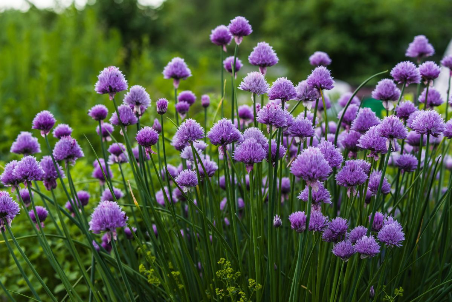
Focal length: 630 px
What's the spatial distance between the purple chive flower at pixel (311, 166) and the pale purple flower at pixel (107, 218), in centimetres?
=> 18.6 cm
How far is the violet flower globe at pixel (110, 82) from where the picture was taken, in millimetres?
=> 613 mm
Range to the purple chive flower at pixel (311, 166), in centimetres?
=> 50.2 cm
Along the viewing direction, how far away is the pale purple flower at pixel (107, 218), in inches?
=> 21.8 in
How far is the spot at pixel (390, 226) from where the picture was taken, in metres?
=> 0.575 m
